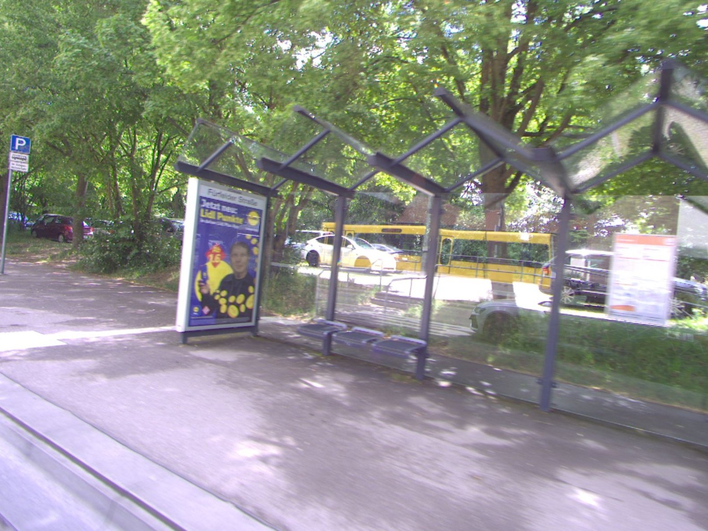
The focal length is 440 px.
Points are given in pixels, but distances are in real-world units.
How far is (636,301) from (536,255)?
81.6 feet

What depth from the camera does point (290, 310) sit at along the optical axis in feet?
33.1

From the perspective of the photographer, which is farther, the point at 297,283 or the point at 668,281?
the point at 297,283

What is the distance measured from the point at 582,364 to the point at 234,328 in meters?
5.57

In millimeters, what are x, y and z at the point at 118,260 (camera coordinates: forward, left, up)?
(14772, 7657, 136)

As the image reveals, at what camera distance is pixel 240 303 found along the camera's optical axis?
6.75 m

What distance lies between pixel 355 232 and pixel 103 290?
27.6m

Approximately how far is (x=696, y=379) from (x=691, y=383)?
0.26 metres

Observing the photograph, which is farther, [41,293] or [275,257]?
[275,257]

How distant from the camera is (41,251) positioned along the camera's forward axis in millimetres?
20270

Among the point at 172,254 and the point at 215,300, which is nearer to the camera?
the point at 215,300

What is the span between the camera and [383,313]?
1039cm

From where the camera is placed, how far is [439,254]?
17.3 feet

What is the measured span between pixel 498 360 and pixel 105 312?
7.01m

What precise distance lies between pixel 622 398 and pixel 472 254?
73.3 feet

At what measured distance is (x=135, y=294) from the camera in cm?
1114

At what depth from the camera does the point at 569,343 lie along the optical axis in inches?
308

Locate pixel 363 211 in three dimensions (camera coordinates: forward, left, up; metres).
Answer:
(37.98, -0.84, 4.48)

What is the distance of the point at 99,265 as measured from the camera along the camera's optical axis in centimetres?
1466

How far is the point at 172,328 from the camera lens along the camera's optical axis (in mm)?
7293

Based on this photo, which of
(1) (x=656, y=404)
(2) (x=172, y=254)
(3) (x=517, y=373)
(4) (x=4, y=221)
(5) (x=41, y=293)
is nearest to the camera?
(1) (x=656, y=404)

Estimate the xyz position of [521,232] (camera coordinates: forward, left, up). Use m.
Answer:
(27.83, -10.90, 2.07)

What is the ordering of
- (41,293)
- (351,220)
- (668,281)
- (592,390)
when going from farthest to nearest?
(351,220), (41,293), (592,390), (668,281)
